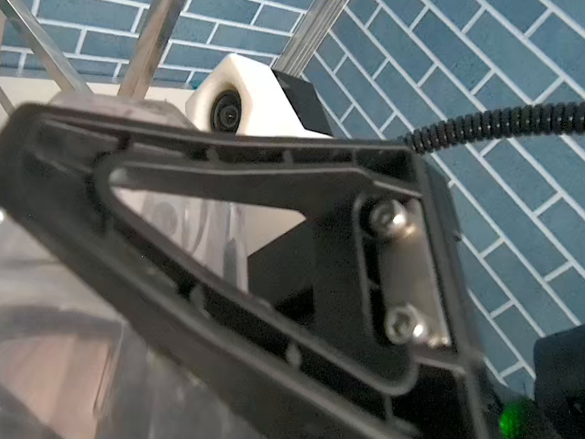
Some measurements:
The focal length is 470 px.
Of point [423, 335] and point [422, 60], the camera is farther from point [422, 60].
Point [449, 82] has a depth from the camera of 64.1 cm.
distance from point [402, 87] to point [71, 37] is roughly 44.4 cm
Of point [402, 87] and point [71, 37], the one sitting further away is point [402, 87].
In this photo, of point [339, 48] and point [564, 220], the more distant one is point [339, 48].
Taking depth into account, point [422, 60] and point [339, 48] are 13.3 cm apart.
